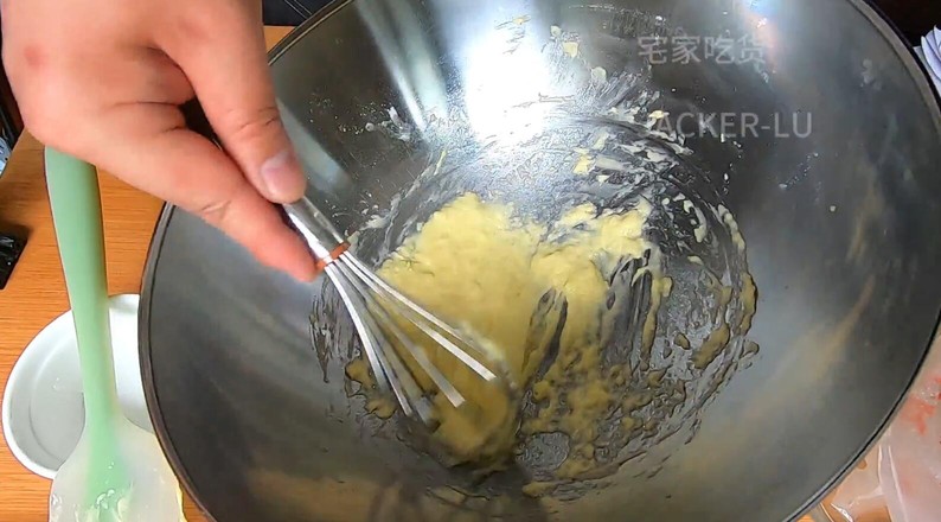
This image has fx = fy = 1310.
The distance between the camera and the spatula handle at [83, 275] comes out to 596 millimetres.
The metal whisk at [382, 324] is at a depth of 654 millimetres.
